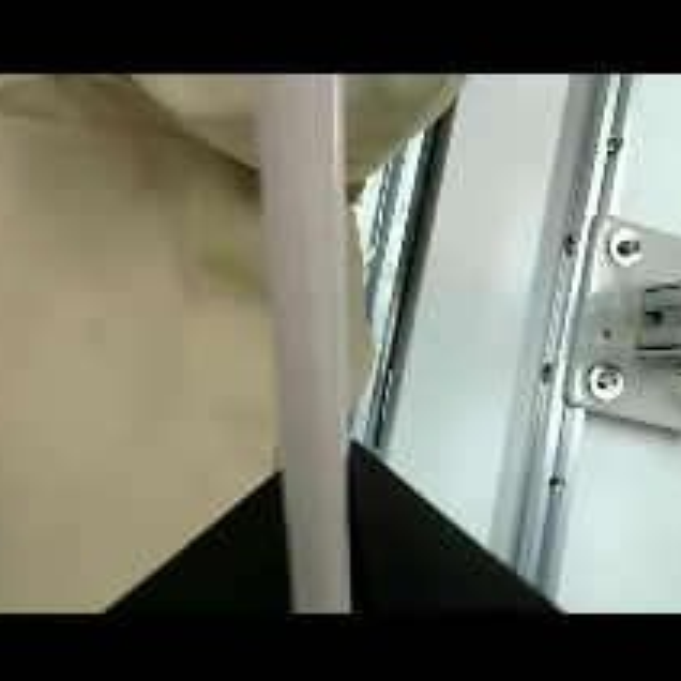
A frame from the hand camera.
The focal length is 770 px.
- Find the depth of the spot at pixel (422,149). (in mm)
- About 374 millimetres
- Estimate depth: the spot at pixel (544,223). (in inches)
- About 15.2 inches
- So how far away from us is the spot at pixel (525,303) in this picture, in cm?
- About 38.2 centimetres
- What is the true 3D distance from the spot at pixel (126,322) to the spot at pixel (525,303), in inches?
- About 7.5 inches
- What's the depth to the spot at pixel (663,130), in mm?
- About 407 millimetres
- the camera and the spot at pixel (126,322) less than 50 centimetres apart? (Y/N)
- Y
